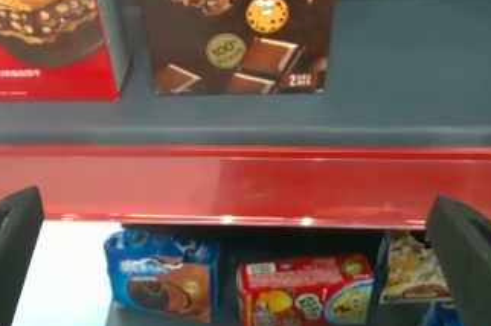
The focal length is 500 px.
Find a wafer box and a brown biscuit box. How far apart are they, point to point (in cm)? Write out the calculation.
Wafer box: at (17, 15), depth ~ 24.2 cm
Brown biscuit box: at (237, 11), depth ~ 23.2 cm
Gap across the image ~ 10.6 cm
Depth gap = 24.2 - 23.2 = 1.0 cm
Straight-line distance = sqrt(gap across the image**2 + depth gap**2) = sqrt(10.6**2 + 1.0**2) = 10.6 cm
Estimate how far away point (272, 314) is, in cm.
60.3
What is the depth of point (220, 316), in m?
0.645
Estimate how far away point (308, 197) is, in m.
0.246
